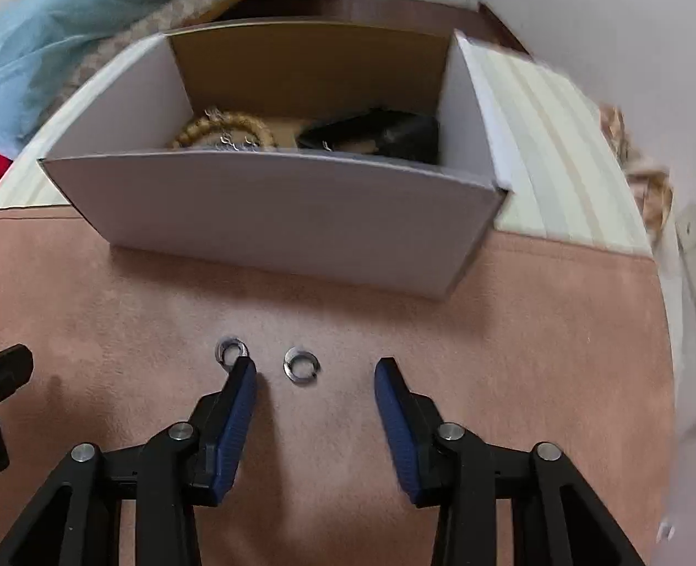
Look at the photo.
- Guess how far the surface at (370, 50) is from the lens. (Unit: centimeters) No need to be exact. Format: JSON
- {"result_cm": 15}
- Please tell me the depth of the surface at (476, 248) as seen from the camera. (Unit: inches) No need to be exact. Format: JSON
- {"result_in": 4}
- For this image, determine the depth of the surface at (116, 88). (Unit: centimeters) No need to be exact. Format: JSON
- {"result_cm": 12}
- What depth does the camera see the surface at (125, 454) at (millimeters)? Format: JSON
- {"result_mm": 63}
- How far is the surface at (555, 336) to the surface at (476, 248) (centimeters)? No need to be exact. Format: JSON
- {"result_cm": 7}
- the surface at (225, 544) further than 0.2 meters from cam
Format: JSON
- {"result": false}
